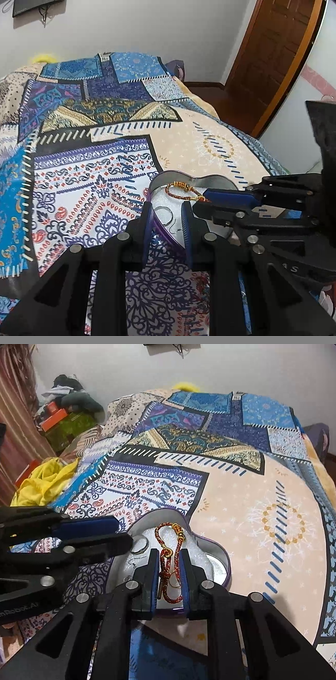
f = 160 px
Query: How far away from the viewer does the heart-shaped tin at (x=219, y=551) sit? Say it as you would aloud.
Result: twelve centimetres
Query: Check whether the patchwork bedspread at (x=261, y=504) lies at a greater depth than the spot at (x=198, y=498).
Result: no
Query: Could you check which is nearer to the camera, the spot at (x=213, y=444) or the spot at (x=171, y=525)?
Result: the spot at (x=171, y=525)
